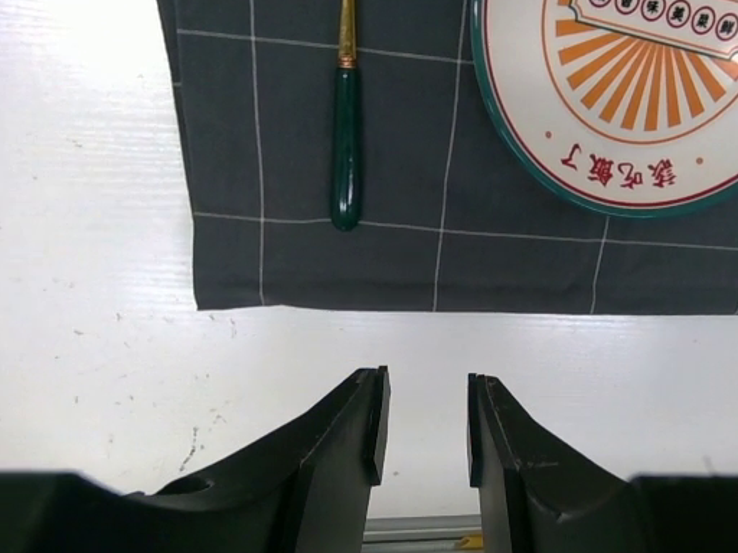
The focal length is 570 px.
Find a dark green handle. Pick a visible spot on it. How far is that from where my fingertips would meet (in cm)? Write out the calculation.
Where the fingertips would meet: pixel (423, 384), depth ≈ 14.9 cm
Dark green handle: pixel (346, 167), depth ≈ 29.3 cm
Forward = object depth - fingertip depth = 29.3 - 14.9 = 14.4 cm
Right of the fingertips ≈ -4.6 cm
Down from the fingertips ≈ -9.6 cm
Straight-line distance = √(forward² + right² + down²) = √(14.4² + (-4.6)² + (-9.6)²) = 17.9 cm
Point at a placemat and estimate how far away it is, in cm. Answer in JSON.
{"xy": [461, 232], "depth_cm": 32.2}
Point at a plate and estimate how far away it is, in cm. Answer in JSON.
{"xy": [646, 91], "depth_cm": 29.5}
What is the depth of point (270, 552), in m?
0.066
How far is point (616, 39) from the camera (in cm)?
28.1
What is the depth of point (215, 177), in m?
0.291
